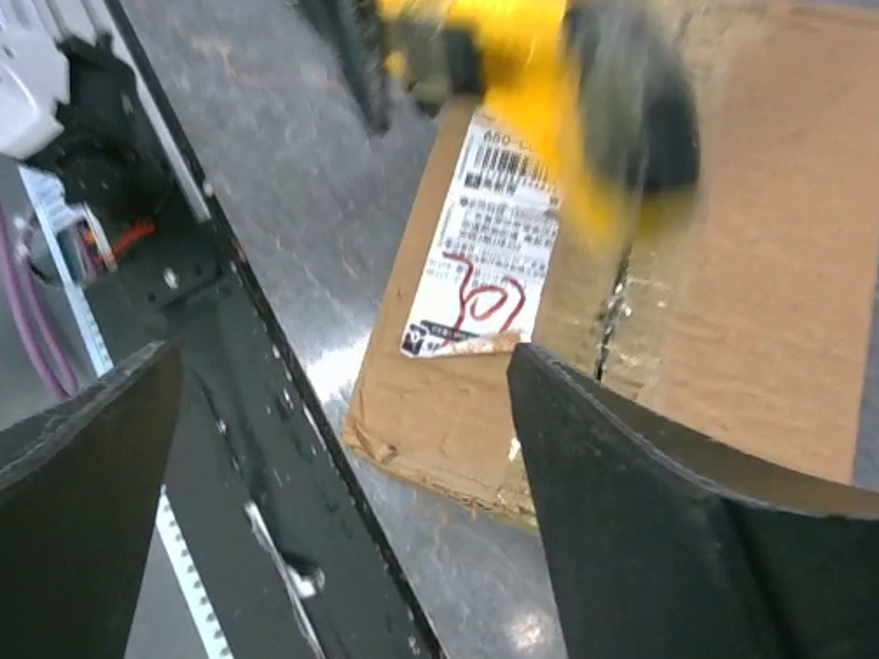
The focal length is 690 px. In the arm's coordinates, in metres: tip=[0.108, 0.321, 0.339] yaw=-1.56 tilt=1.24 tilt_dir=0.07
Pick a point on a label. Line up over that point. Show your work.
Label: pixel (479, 294)
Going straight down, the gripper lands at: (405, 434)
Error right in the picture ≈ 0.034 m
Error up in the picture ≈ 0.059 m
Picture right, in the arm's axes = (cos(yaw), sin(yaw)) = (cos(-1.56), sin(-1.56)) = (0.011, -1.000)
Picture up, in the arm's axes = (-sin(yaw), cos(yaw)) = (1.000, 0.011)
Move = error right * picture right + error up * picture up = 0.034 * (0.011, -1.000) + 0.059 * (1.000, 0.011) = (0.059, -0.033) m
New position = tip + move = (0.108, 0.321) + (0.059, -0.033) = (0.167, 0.288) m
Distance to move = sqrt(0.059^2 + (-0.033)^2) = 0.068 m
Lined up already (within 0.02 m)? 0.068 >= 0.02, so no
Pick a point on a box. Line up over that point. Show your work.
Box: pixel (731, 322)
Going straight down, the gripper lands at: (405, 434)
Error right in the picture ≈ 0.131 m
Error up in the picture ≈ 0.041 m
Picture right, in the arm's axes = (cos(yaw), sin(yaw)) = (cos(-1.56), sin(-1.56)) = (0.011, -1.000)
Picture up, in the arm's axes = (-sin(yaw), cos(yaw)) = (1.000, 0.011)
Move = error right * picture right + error up * picture up = 0.131 * (0.011, -1.000) + 0.041 * (1.000, 0.011) = (0.042, -0.131) m
New position = tip + move = (0.108, 0.321) + (0.042, -0.131) = (0.150, 0.190) m
Distance to move = sqrt(0.042^2 + (-0.131)^2) = 0.138 m
Lined up already (within 0.02 m)? 0.138 >= 0.02, so no
